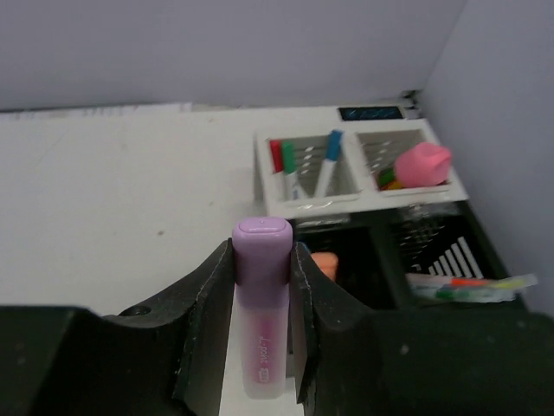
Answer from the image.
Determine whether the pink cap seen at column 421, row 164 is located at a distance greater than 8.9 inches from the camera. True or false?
True.
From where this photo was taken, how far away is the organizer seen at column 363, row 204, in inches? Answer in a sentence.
The organizer seen at column 363, row 204 appears at a camera distance of 11.8 inches.
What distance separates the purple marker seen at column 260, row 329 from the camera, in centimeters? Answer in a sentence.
Relative to the camera, the purple marker seen at column 260, row 329 sits at a depth of 14.9 centimeters.
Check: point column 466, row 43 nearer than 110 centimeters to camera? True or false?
True.
